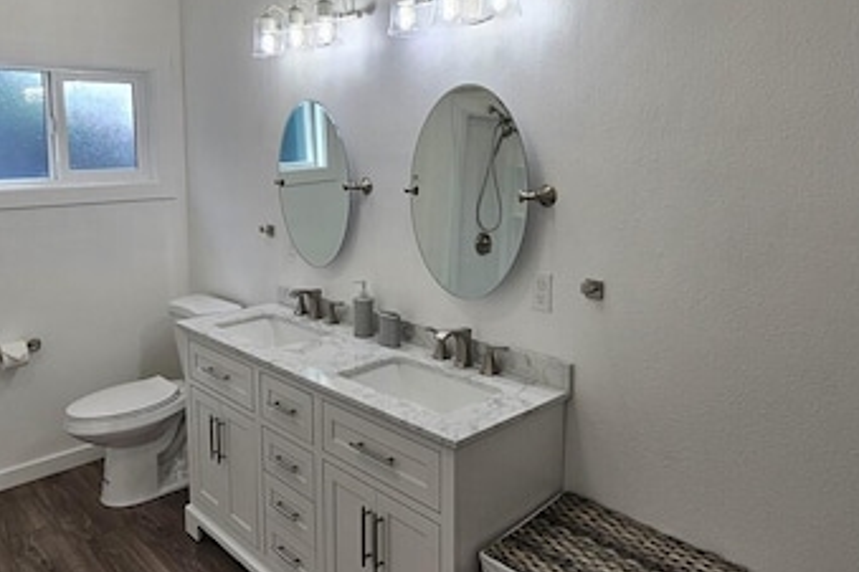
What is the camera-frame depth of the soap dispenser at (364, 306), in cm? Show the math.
Opposite edges: (362, 280), (364, 338)
Real span across the view ~ 21.2 cm
Apparent span = sqrt((364 - 362)**2 + (338 - 280)**2) = 58 px
Focal length ~ 650 px
Distance from the camera = focal length * real span / apparent span = 650 * 21.2 / 58 = 237.6 cm
